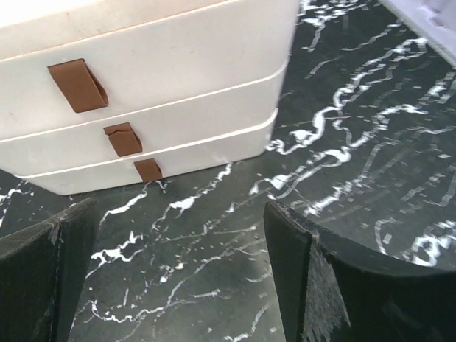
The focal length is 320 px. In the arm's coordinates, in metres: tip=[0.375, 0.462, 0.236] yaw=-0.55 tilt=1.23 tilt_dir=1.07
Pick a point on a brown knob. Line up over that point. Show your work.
Brown knob: pixel (82, 89)
Spot straight below the gripper: (212, 250)
Offset right in the image ≈ -0.058 m
Offset up in the image ≈ 0.071 m
Image right, in the arm's axes = (cos(yaw), sin(yaw)) = (cos(-0.55), sin(-0.55)) = (0.853, -0.523)
Image up, in the arm's axes = (-sin(yaw), cos(yaw)) = (0.523, 0.853)
Move = offset right × image right + offset up × image up = -0.058 × (0.853, -0.523) + 0.071 × (0.523, 0.853) = (-0.012, 0.091) m
Target = tip + move = (0.375, 0.462) + (-0.012, 0.091) = (0.363, 0.553) m
Distance to move = √((-0.012)² + 0.091²) = 0.092 m
Lined up before moving (within 0.02 m)? 0.092 ≥ 0.02, so no
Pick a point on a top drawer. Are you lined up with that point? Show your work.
Top drawer: pixel (197, 52)
Spot straight below the gripper: (212, 250)
Offset right in the image ≈ 0.009 m, after correcting for the viewing angle (in raw pixels, the point is left of the landing spot)
Offset up in the image ≈ 0.087 m
Image right, in the arm's axes = (cos(yaw), sin(yaw)) = (cos(-0.55), sin(-0.55)) = (0.853, -0.523)
Image up, in the arm's axes = (-sin(yaw), cos(yaw)) = (0.523, 0.853)
Move = offset right × image right + offset up × image up = 0.009 × (0.853, -0.523) + 0.087 × (0.523, 0.853) = (0.053, 0.070) m
Target = tip + move = (0.375, 0.462) + (0.053, 0.070) = (0.428, 0.532) m
Distance to move = √(0.053² + 0.070²) = 0.088 m
Lined up (within 0.02 m)? 0.088 ≥ 0.02, so no
